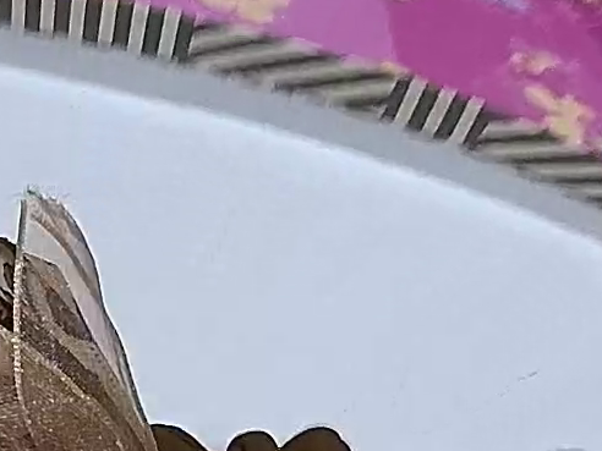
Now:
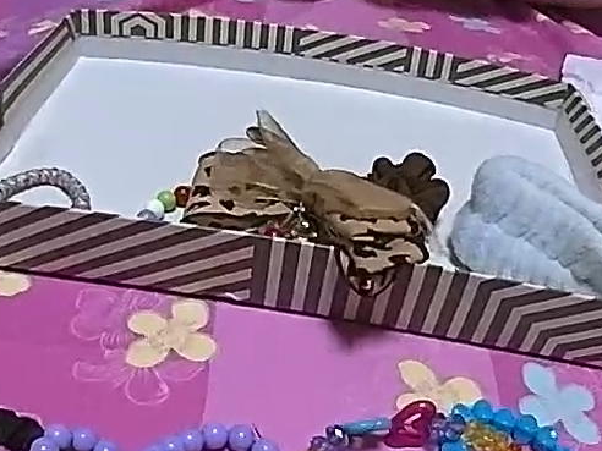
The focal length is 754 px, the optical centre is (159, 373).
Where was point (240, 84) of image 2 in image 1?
[64, 117]
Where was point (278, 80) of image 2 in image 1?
[138, 103]
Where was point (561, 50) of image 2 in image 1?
out of view
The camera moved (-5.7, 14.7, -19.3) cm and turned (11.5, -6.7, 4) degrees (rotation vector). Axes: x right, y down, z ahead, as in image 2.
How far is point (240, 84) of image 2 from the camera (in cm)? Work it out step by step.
In image 1: (64, 117)
Lens distortion: too large to triangulate
Depth ≈ 44.5 cm
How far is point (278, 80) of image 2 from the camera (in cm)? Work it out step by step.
In image 1: (138, 103)
Lens distortion: too large to triangulate
Depth ≈ 45.1 cm
